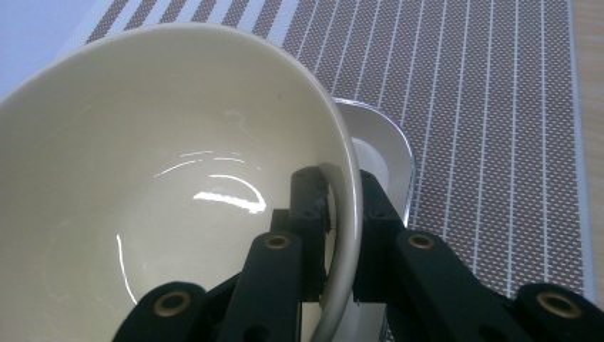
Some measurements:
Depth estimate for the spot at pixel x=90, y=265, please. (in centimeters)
Around 11.9 cm.
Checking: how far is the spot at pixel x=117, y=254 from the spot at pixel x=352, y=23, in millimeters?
I get 174 mm.
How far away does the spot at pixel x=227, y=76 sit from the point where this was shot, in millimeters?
102 mm from the camera.
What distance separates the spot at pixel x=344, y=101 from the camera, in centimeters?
Approximately 14.1 cm.
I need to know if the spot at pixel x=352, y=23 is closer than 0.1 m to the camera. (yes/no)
No.
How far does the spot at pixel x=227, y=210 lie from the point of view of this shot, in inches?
Looks like 5.4 in.
